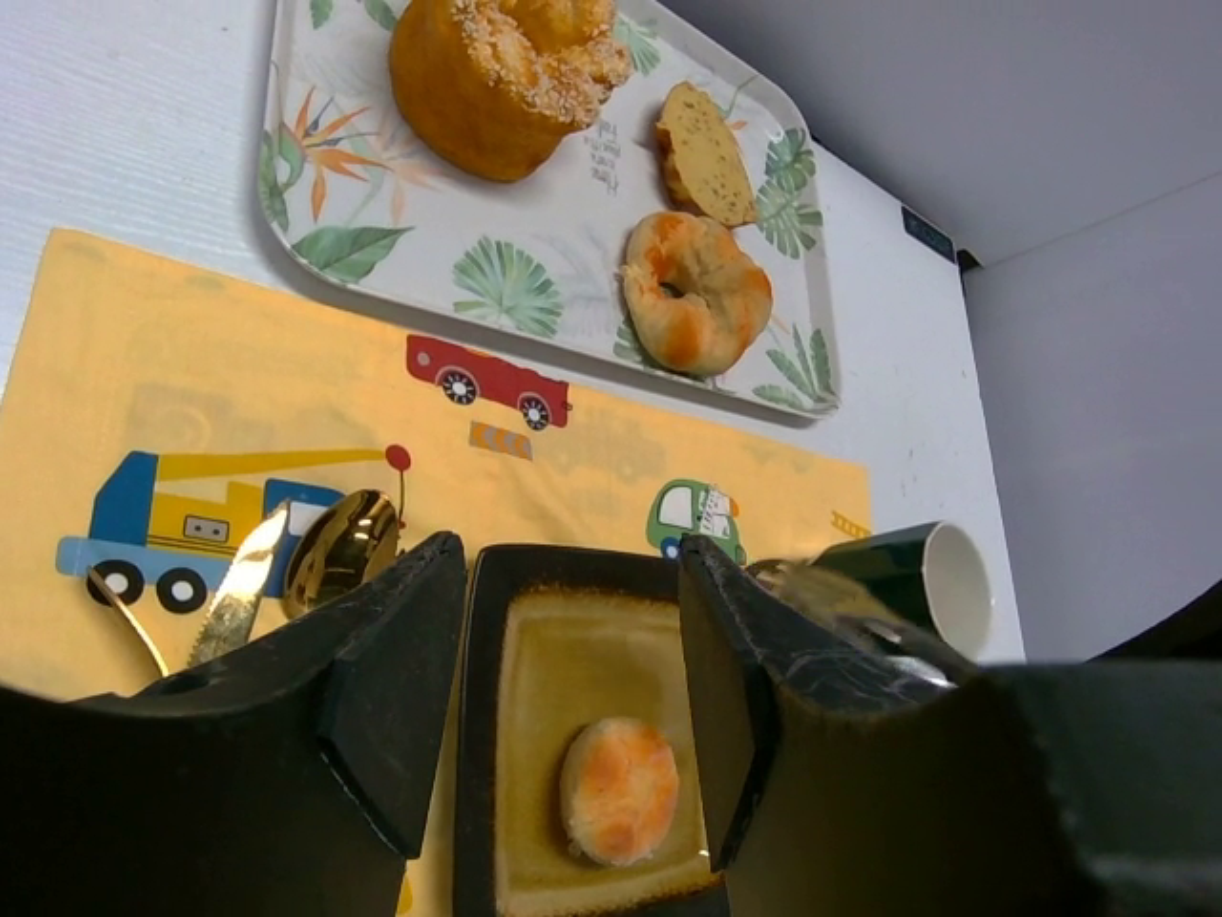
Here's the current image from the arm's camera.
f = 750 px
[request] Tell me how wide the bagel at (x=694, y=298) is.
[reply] 4.1 inches.
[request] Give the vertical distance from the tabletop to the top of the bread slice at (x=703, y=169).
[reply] 1.5 inches.
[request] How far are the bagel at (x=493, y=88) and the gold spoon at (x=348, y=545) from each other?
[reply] 9.1 inches.
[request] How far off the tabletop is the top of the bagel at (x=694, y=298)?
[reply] 2.2 inches.
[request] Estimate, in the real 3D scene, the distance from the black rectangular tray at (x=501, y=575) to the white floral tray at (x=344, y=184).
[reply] 8.4 inches.
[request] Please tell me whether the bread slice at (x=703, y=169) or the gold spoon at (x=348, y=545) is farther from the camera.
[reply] The bread slice.
